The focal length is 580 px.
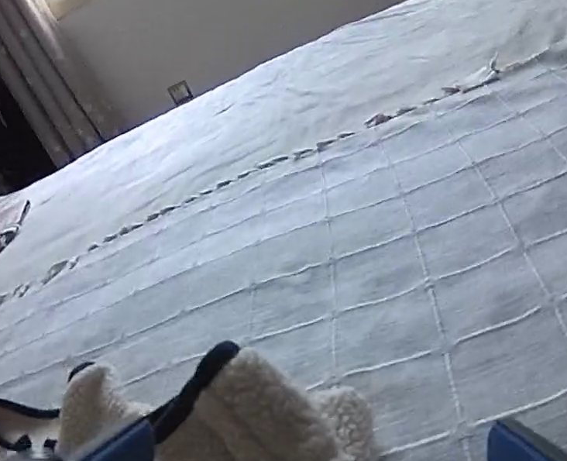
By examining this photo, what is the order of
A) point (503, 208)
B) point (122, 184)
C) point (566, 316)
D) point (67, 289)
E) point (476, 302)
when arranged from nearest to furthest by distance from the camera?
point (566, 316) → point (476, 302) → point (503, 208) → point (67, 289) → point (122, 184)

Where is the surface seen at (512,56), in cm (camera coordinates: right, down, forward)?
(28.3, -22.5, 66.0)

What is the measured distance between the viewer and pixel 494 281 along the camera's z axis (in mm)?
352

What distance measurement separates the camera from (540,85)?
55.5cm

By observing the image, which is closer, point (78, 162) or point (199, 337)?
point (199, 337)

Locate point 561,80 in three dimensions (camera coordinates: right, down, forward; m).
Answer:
(0.290, -0.166, 0.545)

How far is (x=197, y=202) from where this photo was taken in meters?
0.715

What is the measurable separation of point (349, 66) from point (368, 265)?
0.587m

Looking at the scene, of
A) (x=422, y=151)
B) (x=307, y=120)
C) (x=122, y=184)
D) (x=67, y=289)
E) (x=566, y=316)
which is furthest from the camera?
(x=122, y=184)

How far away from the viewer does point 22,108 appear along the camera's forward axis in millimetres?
2125

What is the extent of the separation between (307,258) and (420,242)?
101 millimetres

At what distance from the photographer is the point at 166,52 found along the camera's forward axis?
7.239 ft

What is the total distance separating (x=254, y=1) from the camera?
2.122 m

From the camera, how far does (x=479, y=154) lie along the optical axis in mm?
498

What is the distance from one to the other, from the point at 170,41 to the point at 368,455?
2173mm

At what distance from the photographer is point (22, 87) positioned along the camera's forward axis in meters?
2.097

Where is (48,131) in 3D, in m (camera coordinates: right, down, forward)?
(-0.958, -0.418, 2.187)

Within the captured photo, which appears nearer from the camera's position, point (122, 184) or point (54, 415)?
point (54, 415)

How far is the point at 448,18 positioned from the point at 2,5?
1.797 m

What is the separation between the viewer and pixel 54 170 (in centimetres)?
226.3

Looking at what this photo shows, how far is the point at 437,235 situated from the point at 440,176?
9.4 cm

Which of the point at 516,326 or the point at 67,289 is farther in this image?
the point at 67,289

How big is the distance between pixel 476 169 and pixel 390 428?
27.0 centimetres
